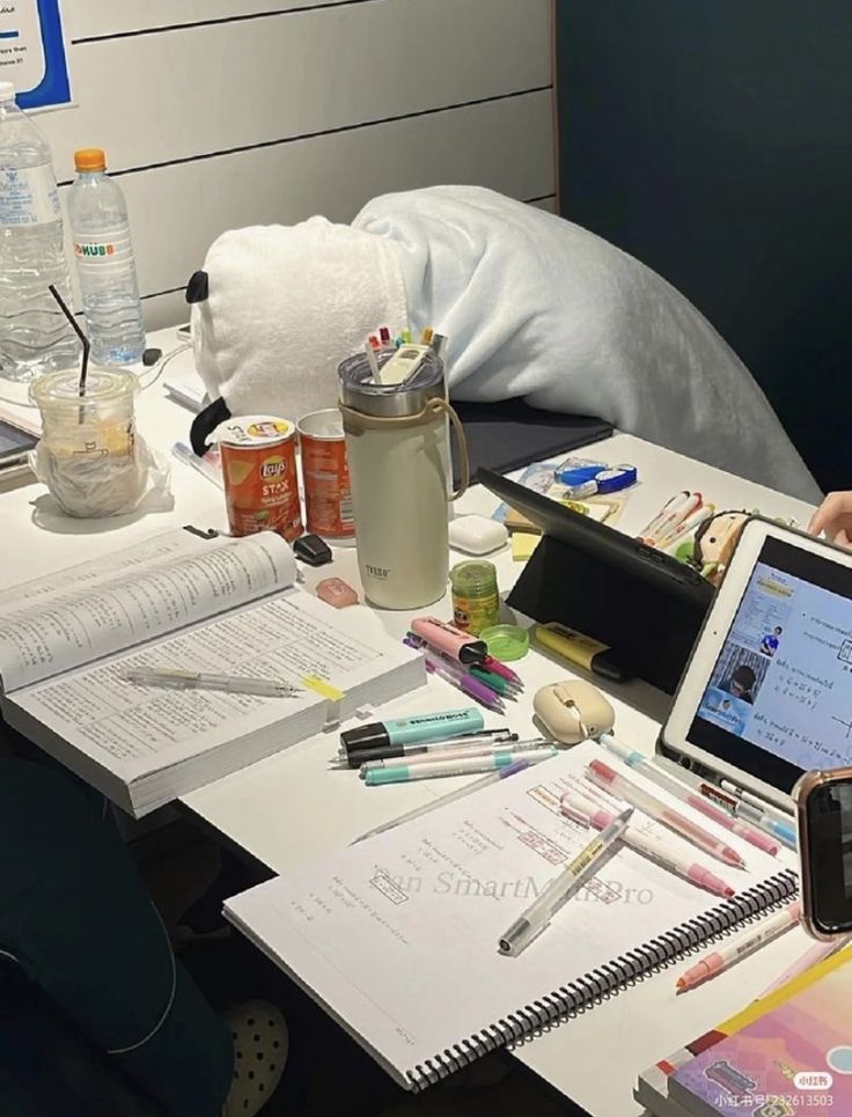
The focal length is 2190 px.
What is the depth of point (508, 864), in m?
1.377
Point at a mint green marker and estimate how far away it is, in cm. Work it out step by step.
Location: (454, 768)
Opposite edges: (364, 779), (556, 751)
Size in the image = √((556 − 364)² + (779 − 751)²) = 194 px
Real size ≈ 13.0 cm
Depth = focal length × real size / size in the image = 2190 × 13.0 / 194 = 146.8 cm
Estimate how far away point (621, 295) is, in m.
2.010
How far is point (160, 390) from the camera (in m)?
2.103
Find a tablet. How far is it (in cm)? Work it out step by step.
Location: (607, 587)
Opposite edges: (477, 478), (690, 649)
Size in the image = √((690 − 477)² + (649 − 478)²) = 273 px
Real size ≈ 19.4 cm
Depth = focal length × real size / size in the image = 2190 × 19.4 / 273 = 155.6 cm
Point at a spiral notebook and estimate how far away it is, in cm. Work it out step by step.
Location: (457, 909)
Opposite edges: (263, 950), (791, 872)
Size in the image = √((791 − 263)² + (950 − 872)²) = 534 px
Real size ≈ 32.4 cm
Depth = focal length × real size / size in the image = 2190 × 32.4 / 534 = 132.9 cm
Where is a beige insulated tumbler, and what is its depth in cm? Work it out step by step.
Location: (399, 482)
Opposite edges: (381, 359), (409, 607)
Size in the image = √((409 − 381)² + (607 − 359)²) = 250 px
Real size ≈ 18.4 cm
Depth = focal length × real size / size in the image = 2190 × 18.4 / 250 = 161.2 cm
